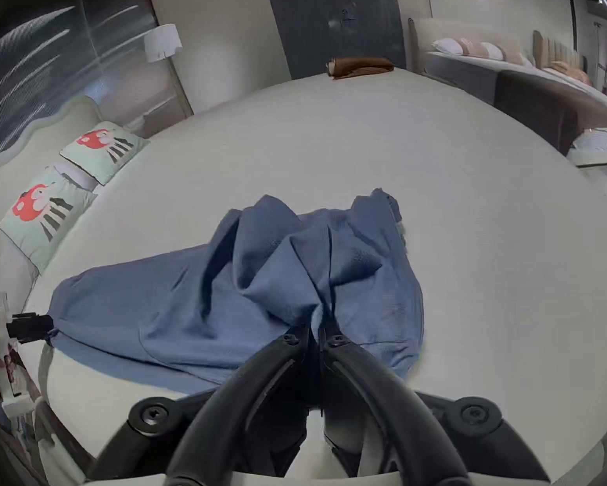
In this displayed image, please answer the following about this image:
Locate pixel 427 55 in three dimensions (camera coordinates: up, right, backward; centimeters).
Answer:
(205.4, 132.8, -158.4)

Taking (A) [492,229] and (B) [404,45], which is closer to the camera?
(A) [492,229]

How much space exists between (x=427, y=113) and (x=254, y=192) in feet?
1.222

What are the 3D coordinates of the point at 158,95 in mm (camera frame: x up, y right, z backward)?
(1542, -1615, -1722)

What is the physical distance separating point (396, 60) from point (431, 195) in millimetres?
2942

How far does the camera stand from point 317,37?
1784mm

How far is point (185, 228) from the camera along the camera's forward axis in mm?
285

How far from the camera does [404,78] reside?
595mm

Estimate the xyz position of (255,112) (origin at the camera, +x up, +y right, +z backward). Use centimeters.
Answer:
(42.1, -16.2, -63.4)

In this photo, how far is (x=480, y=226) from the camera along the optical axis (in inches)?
6.68

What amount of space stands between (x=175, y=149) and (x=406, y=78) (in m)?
0.851

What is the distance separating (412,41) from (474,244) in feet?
9.895

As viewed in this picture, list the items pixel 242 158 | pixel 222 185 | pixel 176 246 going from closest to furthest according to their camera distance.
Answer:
pixel 176 246 < pixel 222 185 < pixel 242 158

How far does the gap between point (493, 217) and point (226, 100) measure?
297.4 centimetres

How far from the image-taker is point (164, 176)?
1.541 ft

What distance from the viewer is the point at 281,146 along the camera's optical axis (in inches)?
14.78

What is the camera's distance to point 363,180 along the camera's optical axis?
0.252m

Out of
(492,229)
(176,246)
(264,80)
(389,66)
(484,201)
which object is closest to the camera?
(492,229)

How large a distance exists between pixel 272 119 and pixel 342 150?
0.304 m

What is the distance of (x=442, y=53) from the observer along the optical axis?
1.419 metres

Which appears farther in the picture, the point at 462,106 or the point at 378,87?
the point at 378,87

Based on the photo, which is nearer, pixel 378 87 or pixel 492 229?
pixel 492 229

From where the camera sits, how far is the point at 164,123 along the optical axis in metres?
1.867
